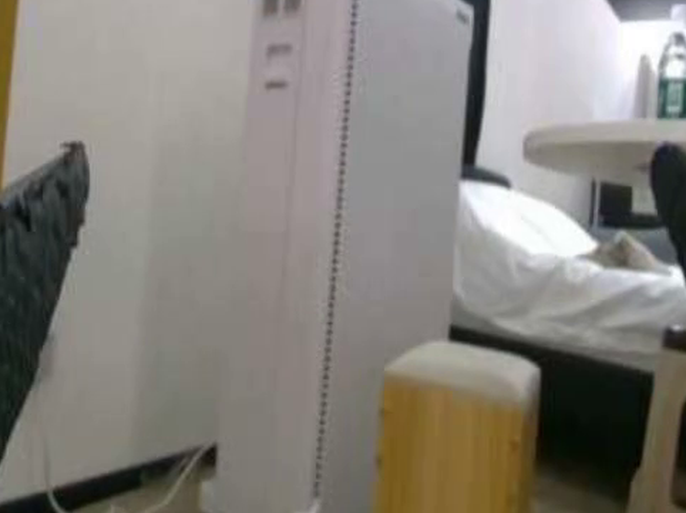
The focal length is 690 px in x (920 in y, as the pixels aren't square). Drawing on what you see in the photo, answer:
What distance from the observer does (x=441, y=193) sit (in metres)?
1.564

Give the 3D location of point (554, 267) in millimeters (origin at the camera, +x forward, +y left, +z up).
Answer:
(2193, -656, -23)

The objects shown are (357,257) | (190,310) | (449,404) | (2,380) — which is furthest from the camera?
(190,310)

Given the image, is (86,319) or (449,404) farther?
(86,319)

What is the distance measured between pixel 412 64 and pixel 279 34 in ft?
0.946

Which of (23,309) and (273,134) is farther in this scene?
(273,134)

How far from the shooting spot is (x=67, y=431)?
5.148 feet

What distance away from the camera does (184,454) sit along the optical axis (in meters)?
1.868

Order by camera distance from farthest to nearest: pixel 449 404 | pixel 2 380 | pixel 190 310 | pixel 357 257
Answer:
pixel 190 310 → pixel 357 257 → pixel 449 404 → pixel 2 380

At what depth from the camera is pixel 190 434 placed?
1881 millimetres

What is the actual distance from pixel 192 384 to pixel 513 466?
1042mm

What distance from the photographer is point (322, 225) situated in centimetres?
131.5

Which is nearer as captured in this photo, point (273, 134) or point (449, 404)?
point (449, 404)

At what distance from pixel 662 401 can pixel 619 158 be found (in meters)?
0.689

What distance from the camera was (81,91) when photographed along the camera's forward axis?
1.510 m

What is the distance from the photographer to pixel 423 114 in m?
1.483

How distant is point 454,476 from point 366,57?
2.024ft

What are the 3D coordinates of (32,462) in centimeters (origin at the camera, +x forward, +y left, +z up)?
(150.5, 67.5, -33.4)

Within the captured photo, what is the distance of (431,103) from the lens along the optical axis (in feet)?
5.018

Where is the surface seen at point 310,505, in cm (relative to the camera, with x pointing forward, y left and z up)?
(135.1, 6.3, -35.3)

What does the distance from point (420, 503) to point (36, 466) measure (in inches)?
35.08

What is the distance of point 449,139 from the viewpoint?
1.563 m

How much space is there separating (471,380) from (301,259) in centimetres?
39.9
